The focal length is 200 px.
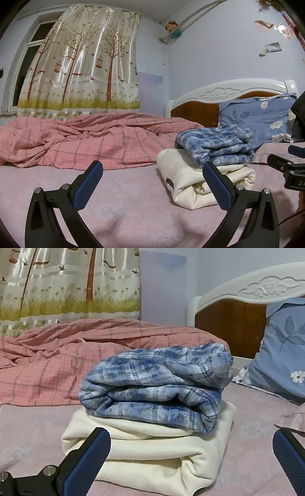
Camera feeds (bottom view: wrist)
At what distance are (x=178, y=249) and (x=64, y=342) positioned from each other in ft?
3.776

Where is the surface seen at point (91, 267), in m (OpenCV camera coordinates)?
(-0.430, -0.670, 1.110)

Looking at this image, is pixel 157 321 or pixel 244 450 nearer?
pixel 244 450

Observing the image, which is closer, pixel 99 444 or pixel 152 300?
pixel 99 444

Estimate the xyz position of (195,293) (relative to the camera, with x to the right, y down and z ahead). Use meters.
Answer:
(0.316, -0.611, 1.417)

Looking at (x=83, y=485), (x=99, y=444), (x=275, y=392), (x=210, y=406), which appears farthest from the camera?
(x=275, y=392)

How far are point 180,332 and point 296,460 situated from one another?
0.752 meters

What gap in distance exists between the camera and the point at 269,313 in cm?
68.0

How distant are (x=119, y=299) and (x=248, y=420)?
1.042 meters

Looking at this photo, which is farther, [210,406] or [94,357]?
[94,357]

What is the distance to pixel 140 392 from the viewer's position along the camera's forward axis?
0.760ft

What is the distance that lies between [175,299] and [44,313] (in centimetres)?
92.4

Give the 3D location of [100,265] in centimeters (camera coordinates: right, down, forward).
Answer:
(-36.7, -67.3, 110.5)

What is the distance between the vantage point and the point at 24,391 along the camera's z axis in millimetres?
523

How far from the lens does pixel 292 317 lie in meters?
0.545

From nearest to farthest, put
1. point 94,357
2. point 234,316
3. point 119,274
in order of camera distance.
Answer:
point 94,357
point 234,316
point 119,274

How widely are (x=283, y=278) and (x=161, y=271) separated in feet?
2.933

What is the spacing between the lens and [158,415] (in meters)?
0.223

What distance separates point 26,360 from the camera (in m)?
0.717

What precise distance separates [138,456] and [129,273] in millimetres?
1215

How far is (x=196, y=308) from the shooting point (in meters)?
1.341

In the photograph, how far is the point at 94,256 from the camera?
1.099 metres

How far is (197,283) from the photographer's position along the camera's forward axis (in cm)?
140.0
